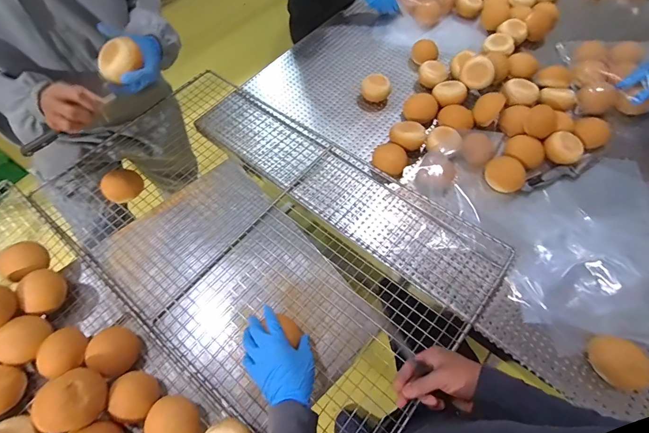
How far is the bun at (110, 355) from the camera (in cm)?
58.5
